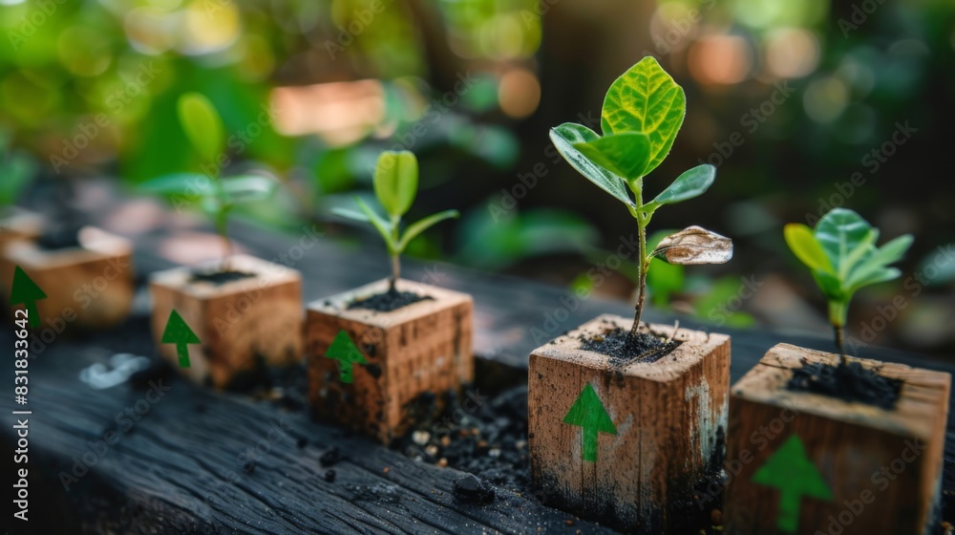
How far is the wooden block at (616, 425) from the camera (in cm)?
34.2
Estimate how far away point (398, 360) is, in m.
0.409
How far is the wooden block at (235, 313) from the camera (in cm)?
46.1
